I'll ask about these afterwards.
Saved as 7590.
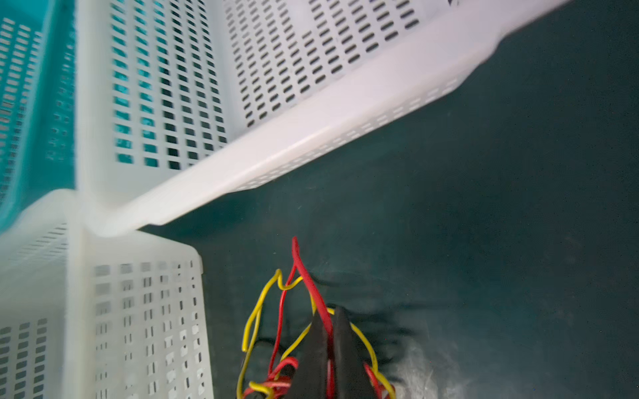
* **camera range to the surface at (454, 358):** 13.5 centimeters
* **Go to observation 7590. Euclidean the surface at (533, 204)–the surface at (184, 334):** 26.2 centimeters
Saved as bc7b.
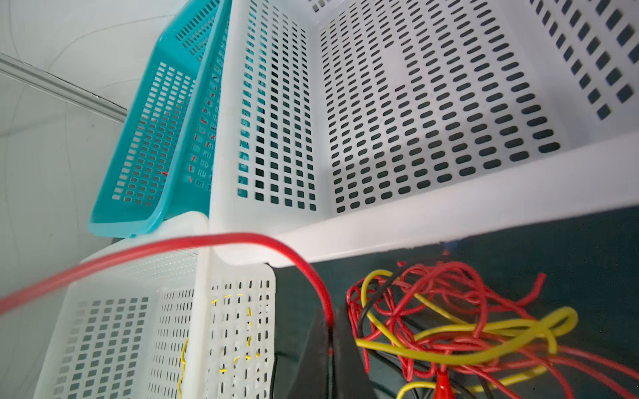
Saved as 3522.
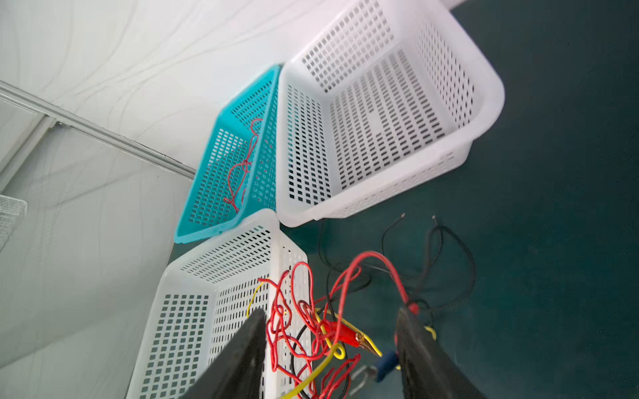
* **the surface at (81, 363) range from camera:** 57.2 centimeters
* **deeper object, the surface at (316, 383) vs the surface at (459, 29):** the surface at (316, 383)
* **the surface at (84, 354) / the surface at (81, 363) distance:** 1.9 centimeters
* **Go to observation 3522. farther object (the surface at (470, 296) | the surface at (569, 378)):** the surface at (470, 296)
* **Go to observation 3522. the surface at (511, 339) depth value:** 19.6 centimeters
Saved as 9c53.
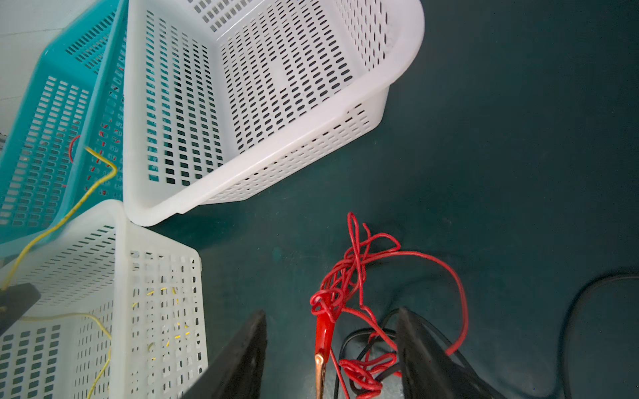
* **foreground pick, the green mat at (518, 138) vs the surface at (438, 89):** the green mat at (518, 138)
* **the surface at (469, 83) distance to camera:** 20.7 centimeters
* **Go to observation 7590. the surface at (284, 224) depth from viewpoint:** 19.5 centimeters
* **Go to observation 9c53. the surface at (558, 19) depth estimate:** 19.1 centimeters
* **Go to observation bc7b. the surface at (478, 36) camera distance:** 18.8 centimeters
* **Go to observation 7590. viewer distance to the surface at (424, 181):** 15.5 centimeters
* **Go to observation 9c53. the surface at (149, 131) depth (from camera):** 23.0 centimeters
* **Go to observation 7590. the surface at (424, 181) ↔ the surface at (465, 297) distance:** 7.2 centimeters
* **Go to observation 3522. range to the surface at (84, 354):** 57.7 centimeters
